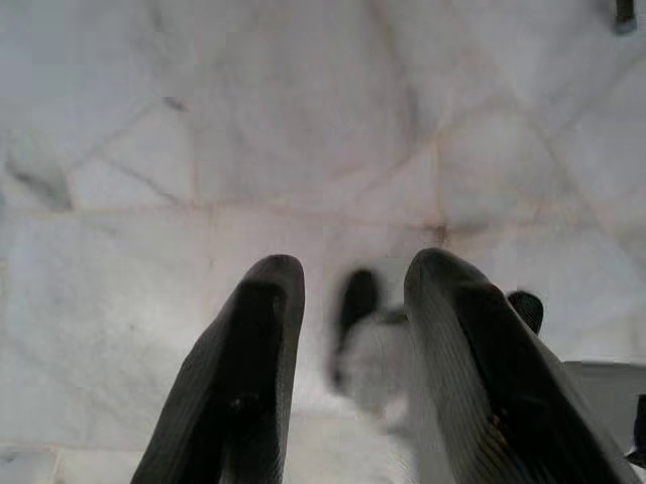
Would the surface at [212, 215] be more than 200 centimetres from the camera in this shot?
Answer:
No.
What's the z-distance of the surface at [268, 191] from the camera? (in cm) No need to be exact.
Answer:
66 centimetres.
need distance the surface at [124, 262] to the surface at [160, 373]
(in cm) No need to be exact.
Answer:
19 centimetres.
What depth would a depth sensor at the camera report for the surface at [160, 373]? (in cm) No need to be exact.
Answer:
66 centimetres.
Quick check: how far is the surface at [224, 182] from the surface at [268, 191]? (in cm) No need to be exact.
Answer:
7 centimetres.
